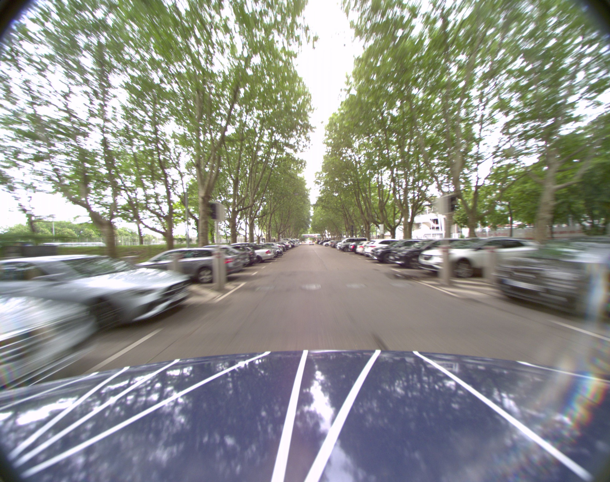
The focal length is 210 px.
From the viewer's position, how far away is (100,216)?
53.0ft

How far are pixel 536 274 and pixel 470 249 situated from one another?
13.0ft

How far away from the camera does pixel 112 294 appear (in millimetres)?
3942

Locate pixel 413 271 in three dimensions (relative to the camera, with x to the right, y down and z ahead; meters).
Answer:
(4.69, 1.21, 9.35)

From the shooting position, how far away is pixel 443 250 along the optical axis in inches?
277

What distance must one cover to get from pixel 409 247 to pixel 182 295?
10009mm

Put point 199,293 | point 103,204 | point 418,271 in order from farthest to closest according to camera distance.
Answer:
point 103,204 → point 418,271 → point 199,293

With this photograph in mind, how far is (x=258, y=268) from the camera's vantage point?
13.7 meters

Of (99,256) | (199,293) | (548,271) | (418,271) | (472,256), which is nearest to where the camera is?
(548,271)

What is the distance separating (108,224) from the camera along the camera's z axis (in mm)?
16061

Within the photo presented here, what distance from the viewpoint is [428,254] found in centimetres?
891

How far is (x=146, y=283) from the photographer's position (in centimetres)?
458

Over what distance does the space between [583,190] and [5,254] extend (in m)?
56.3

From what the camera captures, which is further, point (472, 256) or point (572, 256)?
point (472, 256)

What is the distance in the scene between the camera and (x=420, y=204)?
36140 millimetres

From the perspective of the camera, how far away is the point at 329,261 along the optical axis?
42.8 ft

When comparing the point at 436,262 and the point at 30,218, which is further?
the point at 30,218

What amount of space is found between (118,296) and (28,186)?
28.5 metres

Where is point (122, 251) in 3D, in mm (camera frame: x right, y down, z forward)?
(-19201, 819, 22395)

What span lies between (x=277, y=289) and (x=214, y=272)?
85.8 inches

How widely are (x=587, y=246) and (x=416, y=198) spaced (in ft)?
130

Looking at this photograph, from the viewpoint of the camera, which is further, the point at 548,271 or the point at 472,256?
the point at 472,256

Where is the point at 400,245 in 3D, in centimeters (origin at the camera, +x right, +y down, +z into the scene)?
(536, 9, 1212)
